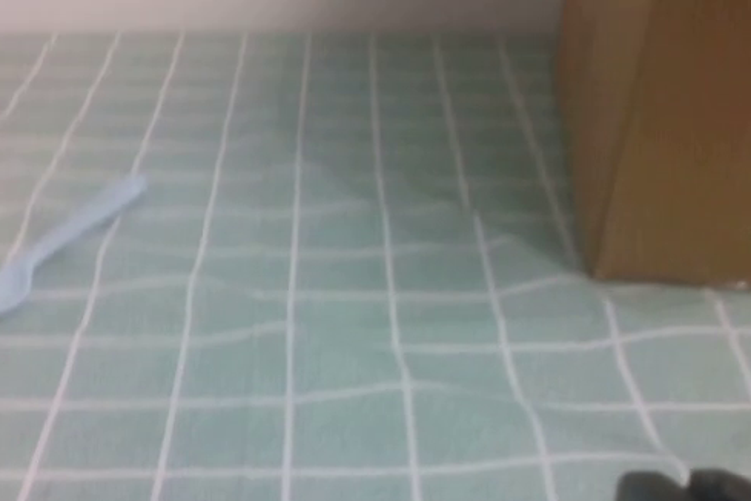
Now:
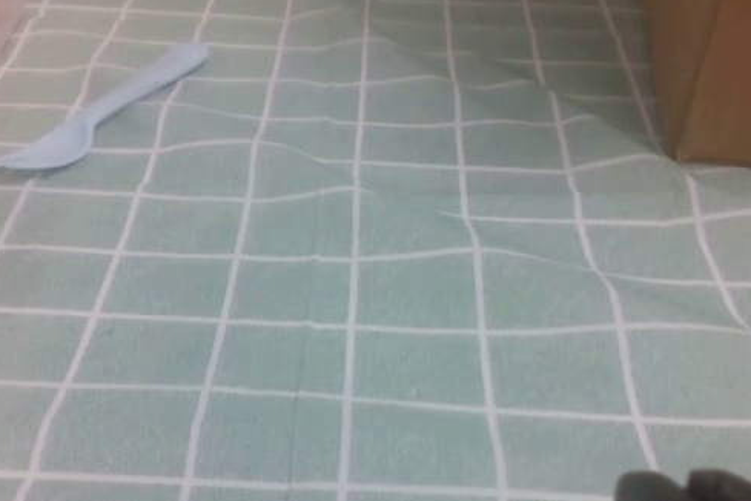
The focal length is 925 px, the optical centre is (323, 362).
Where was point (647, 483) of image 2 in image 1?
on the gripper
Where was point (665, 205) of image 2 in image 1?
[586, 326]
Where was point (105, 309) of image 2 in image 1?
[41, 468]
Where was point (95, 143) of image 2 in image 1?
[34, 287]
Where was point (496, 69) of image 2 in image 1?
[423, 192]
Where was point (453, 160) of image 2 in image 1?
[384, 290]
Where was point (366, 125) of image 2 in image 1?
[299, 256]
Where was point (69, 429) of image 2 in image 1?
out of view
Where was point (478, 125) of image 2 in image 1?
[406, 252]
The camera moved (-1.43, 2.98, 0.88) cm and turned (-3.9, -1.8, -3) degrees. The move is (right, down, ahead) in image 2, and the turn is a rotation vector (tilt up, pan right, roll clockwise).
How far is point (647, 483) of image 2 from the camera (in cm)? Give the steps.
Match in image 1: it moves with the camera, so can't triangulate
Estimated depth ≈ 11.0 cm
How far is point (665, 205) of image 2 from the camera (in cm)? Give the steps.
Match in image 1: (586, 326)
Lens distortion: small
Corrected for the turn = (586, 326) rotated by (3.9, 1.8, 3) degrees = (622, 277)
Shift in y = 277 - 205 = 72 px
Pixels from centre = 277 - 362 = -85 px
Depth = (focal length × move down - pixels from centre × move ahead) / shift = (925 × 2.98 - (-85) × 0.88) / 72 = (2756.5 - (-74.8)) / 72 = 2831.3 / 72 = 39.3 cm
